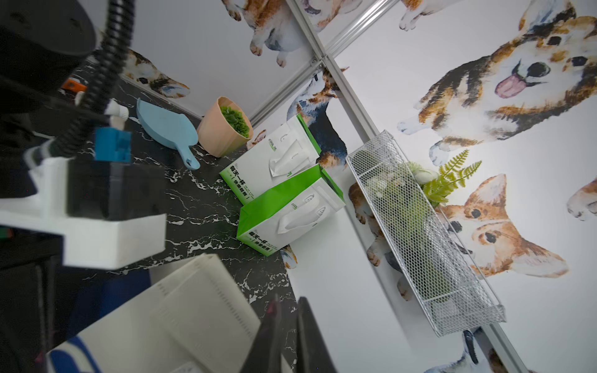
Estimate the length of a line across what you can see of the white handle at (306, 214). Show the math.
Physical size ≈ 12.4 cm
Opposite edges: (281, 233), (324, 202)
Size in pixels = √((324 - 281)² + (233 - 202)²) = 53 px
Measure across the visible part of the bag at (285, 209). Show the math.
Physical size ≈ 13.6 cm
Opposite edges: (271, 188), (302, 235)
Size in pixels = √((302 - 271)² + (235 - 188)²) = 56 px
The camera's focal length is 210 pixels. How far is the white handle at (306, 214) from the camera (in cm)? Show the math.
Depth = focal length · physical size / size in pixels = 210 · 12.4 / 53 = 49.1 cm
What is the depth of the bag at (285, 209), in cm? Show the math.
Depth = focal length · physical size / size in pixels = 210 · 13.6 / 56 = 51.0 cm
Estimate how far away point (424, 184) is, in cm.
41.4
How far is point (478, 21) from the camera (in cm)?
53.0
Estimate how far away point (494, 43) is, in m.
0.508
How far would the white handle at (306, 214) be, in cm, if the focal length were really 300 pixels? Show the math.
Depth = focal length · physical size / size in pixels = 300 · 12.4 / 53 = 70.2 cm
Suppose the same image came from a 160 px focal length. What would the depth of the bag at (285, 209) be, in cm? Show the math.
Depth = focal length · physical size / size in pixels = 160 · 13.6 / 56 = 38.9 cm
